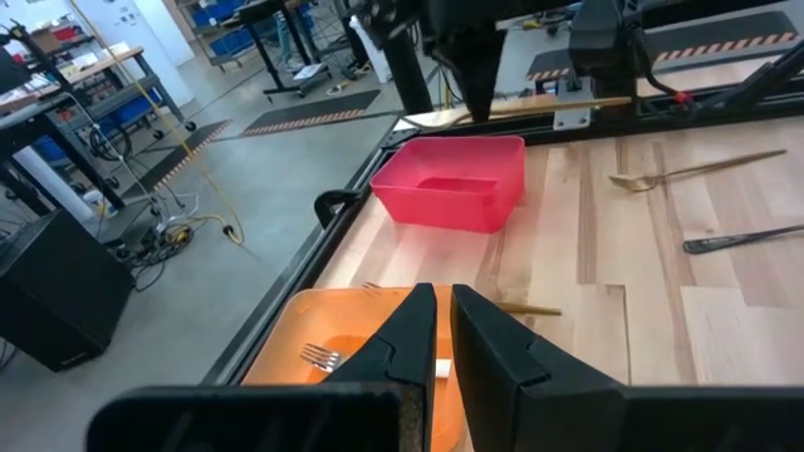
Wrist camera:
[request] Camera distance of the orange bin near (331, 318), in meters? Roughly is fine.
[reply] Depth: 0.43 meters.
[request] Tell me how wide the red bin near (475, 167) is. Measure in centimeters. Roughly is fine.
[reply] About 20 centimeters across.
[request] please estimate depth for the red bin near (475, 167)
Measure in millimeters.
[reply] Maybe 586 millimeters.
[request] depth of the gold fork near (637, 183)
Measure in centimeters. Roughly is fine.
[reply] Estimated at 48 centimeters.
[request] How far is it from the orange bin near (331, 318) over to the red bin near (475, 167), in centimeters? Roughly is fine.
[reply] About 30 centimeters apart.
